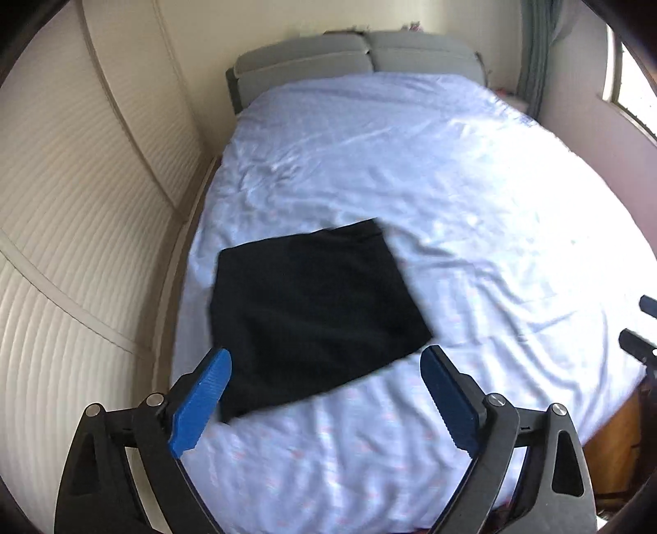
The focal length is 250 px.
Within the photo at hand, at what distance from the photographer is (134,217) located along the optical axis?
37.82 inches

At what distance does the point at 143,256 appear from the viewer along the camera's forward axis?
3.310 feet

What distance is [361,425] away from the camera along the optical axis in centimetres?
33.3

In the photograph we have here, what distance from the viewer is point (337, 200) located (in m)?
0.585

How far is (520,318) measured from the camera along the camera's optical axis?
0.366 metres

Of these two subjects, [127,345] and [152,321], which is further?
[152,321]

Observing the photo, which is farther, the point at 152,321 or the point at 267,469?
the point at 152,321

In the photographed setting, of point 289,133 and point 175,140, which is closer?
point 289,133

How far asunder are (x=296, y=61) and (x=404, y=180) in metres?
1.340

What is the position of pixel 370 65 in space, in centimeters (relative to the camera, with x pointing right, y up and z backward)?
(29.9, 140.6, -120.6)

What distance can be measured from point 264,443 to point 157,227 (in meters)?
1.282

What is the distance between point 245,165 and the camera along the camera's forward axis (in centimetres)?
79.6

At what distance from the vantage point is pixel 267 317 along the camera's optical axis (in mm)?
359

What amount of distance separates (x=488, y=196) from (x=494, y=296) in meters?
0.301

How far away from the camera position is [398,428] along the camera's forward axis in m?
0.320

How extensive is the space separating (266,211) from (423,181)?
0.409 metres

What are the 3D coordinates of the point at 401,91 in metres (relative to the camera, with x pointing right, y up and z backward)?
(0.402, 0.987, -1.023)

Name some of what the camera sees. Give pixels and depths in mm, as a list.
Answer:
- bed [472,214]: 507 mm
